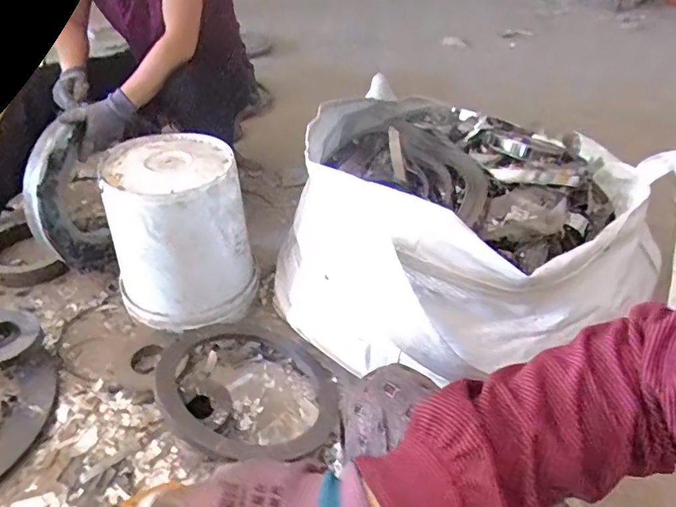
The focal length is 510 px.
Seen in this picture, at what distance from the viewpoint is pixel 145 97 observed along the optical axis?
114.3 cm

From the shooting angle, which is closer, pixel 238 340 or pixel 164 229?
pixel 164 229

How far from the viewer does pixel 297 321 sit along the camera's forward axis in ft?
3.756

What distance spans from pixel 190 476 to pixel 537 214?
78.1 centimetres

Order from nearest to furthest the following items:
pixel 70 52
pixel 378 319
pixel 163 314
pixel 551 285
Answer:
1. pixel 551 285
2. pixel 378 319
3. pixel 163 314
4. pixel 70 52

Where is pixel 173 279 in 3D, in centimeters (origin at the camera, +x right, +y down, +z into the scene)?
(-34.3, 5.3, 106.1)

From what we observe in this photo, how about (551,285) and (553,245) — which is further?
(553,245)

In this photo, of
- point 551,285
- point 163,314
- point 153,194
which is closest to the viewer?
point 551,285

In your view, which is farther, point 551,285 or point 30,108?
point 30,108

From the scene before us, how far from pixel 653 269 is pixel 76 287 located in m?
1.283

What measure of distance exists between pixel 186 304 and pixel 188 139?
0.359 m

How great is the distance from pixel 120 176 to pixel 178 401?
17.35 inches

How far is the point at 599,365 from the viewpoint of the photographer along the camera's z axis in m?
0.303

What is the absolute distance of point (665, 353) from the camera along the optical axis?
11.23 inches

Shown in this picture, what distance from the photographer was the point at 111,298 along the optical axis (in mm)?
1252

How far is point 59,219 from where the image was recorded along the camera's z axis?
1.166m

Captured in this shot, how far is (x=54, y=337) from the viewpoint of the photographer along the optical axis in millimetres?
1130

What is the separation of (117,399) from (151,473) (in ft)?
0.615

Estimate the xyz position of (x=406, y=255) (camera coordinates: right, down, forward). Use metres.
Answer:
(0.099, 0.003, 0.738)

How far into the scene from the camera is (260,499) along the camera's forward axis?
10.25 inches

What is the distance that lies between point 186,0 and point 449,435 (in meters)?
1.184

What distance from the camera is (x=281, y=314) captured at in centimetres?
123.4

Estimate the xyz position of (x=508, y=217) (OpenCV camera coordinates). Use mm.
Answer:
(291, -61, 869)
